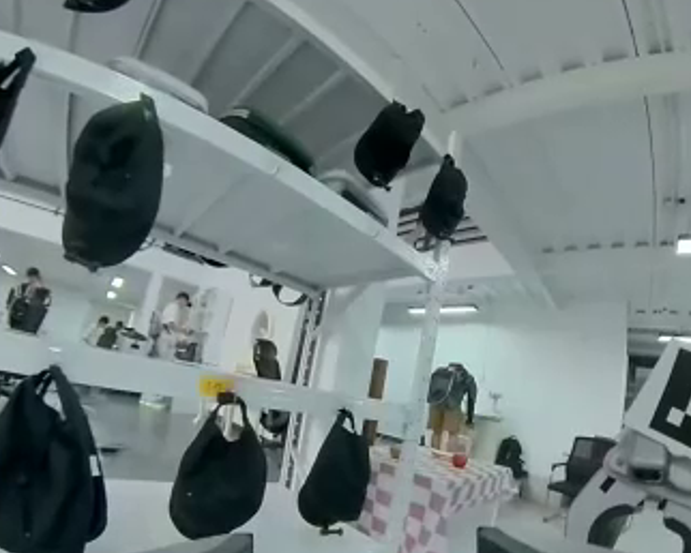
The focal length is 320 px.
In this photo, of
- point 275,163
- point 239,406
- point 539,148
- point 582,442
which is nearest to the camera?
point 239,406

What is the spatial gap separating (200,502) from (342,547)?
0.515 meters

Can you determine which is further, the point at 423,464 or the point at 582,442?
the point at 582,442

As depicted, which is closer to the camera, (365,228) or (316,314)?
(365,228)

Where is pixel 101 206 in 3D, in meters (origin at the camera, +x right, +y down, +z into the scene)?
(-0.305, -0.105, 0.378)

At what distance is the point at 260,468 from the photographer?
0.451 metres

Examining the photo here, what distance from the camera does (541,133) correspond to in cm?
203.1

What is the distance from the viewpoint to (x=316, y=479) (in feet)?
1.843

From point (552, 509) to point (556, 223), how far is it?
128.93 inches

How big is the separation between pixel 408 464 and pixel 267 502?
0.517m

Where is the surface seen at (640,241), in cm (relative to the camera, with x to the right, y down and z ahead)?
(275.6, -52.8, 251.1)

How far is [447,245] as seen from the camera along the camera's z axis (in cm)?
101.1

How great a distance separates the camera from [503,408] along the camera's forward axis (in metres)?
3.774

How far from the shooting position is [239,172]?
2.114 ft

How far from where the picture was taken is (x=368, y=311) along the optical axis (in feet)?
4.514

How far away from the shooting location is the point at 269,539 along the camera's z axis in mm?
631

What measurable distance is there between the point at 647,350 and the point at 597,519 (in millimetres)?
5369

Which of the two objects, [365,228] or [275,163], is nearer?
[275,163]

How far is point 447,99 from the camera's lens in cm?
204.8

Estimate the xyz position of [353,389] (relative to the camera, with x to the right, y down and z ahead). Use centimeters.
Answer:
(2.8, 46.0, 128.0)

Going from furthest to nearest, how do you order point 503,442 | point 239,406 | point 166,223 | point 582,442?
point 503,442 > point 582,442 > point 166,223 > point 239,406

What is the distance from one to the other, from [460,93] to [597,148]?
1006 millimetres

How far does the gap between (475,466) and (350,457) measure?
1.209 metres
